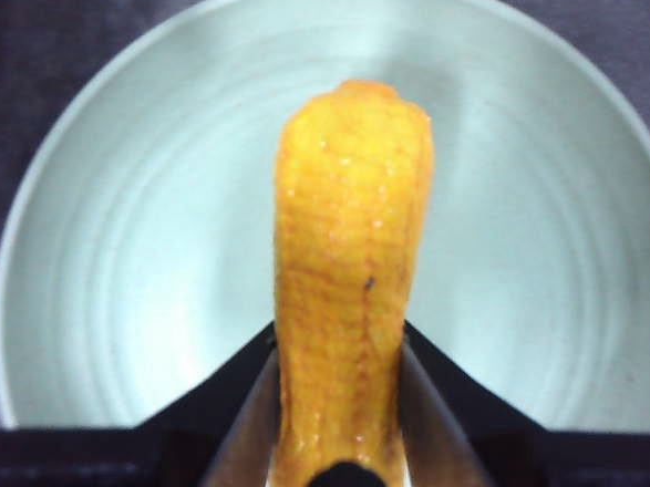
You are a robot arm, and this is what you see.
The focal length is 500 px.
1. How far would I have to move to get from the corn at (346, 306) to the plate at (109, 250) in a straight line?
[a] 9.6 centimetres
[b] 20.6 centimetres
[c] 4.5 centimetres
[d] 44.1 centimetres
a
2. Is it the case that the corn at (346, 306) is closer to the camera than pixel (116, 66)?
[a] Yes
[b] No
a
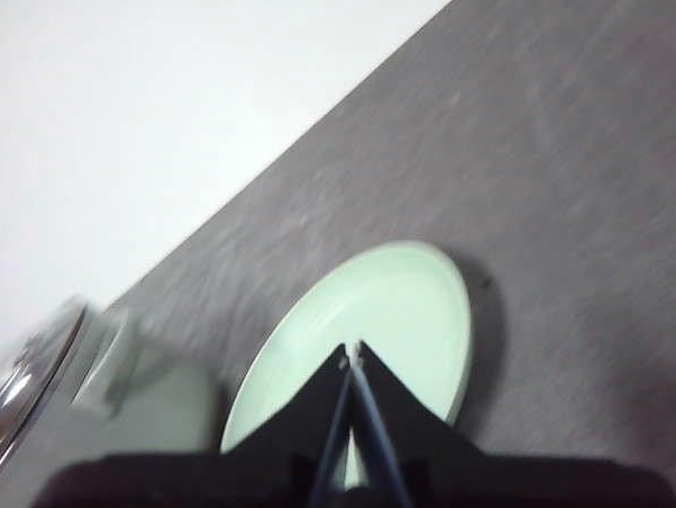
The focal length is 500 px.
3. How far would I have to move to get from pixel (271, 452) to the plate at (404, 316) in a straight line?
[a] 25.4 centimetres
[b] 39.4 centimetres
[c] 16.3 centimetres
a
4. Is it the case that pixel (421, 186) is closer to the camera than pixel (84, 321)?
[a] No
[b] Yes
a
